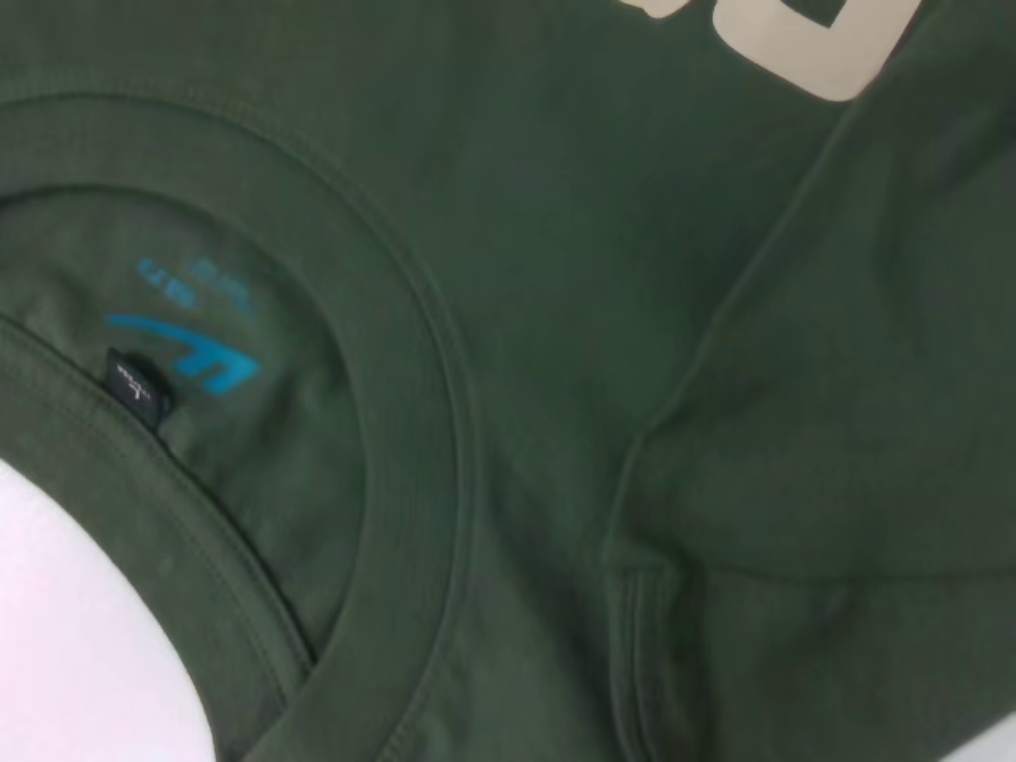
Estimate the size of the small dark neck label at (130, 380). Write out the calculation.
True span: about 1.9 cm
Endpoints: (106, 359), (168, 413)
Apparent span = sqrt((168 - 106)^2 + (413 - 359)^2) = 82 px
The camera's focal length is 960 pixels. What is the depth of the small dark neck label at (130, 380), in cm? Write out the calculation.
Distance = focal length * true span / apparent span = 960 * 1.9 / 82 = 22.2 cm
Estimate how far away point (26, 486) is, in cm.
22.2
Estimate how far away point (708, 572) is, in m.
0.193
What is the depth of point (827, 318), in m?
0.188
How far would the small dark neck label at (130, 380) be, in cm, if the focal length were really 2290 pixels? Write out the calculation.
Distance = focal length * true span / apparent span = 2290 * 1.9 / 82 = 53.1 cm
